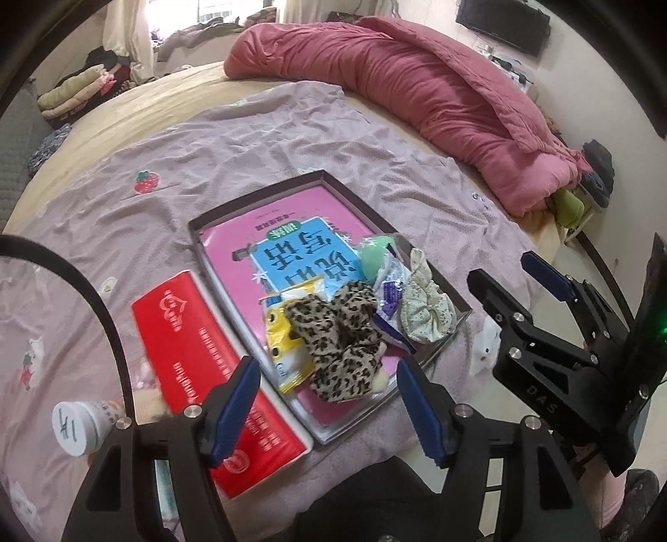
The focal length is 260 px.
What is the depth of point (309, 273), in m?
0.307
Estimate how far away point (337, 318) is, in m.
0.210
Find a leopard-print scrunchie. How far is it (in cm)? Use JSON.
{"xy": [337, 338], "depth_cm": 20.0}
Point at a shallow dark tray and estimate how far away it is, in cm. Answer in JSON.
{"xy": [251, 198], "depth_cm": 33.6}
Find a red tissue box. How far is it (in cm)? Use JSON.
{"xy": [200, 355], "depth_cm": 16.5}
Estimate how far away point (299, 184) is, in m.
0.372
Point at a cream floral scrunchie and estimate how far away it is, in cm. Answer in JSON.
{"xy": [425, 308], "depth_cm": 25.0}
